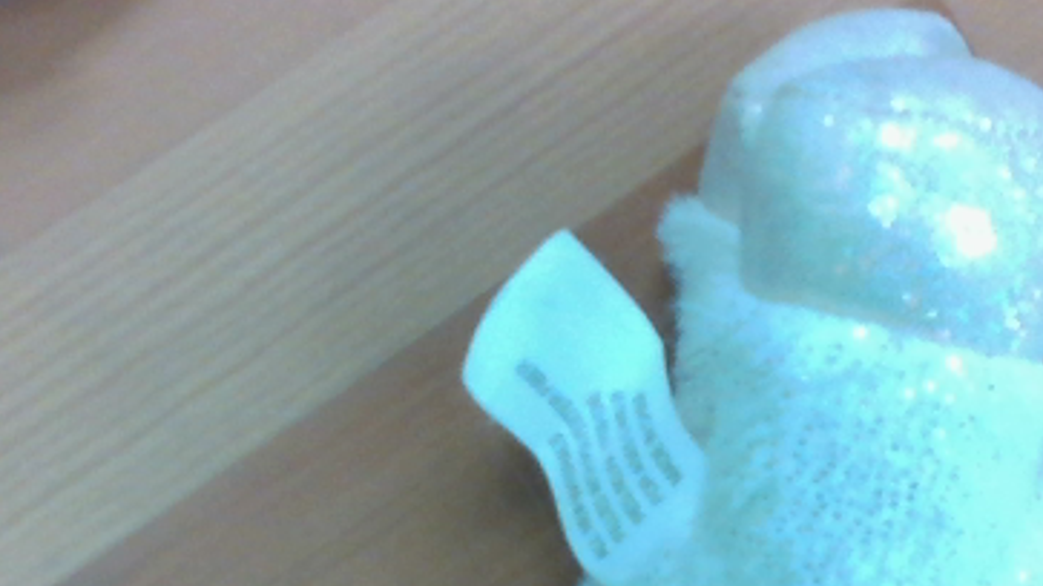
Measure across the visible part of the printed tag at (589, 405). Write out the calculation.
True size ≈ 2.6 cm
Endpoints: (525, 448), (665, 357)
Size in pixels = √((665 − 525)² + (448 − 357)²) = 167 px
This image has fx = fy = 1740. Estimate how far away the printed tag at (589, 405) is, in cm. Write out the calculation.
Depth = focal length × true size ÷ size in pixels = 1740 × 2.6 ÷ 167 = 27.1 cm
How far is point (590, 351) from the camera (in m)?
0.270
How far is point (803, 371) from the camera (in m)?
0.254
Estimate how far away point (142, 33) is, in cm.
30.4
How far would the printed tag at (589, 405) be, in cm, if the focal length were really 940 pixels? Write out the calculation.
Depth = focal length × true size ÷ size in pixels = 940 × 2.6 ÷ 167 = 14.6 cm
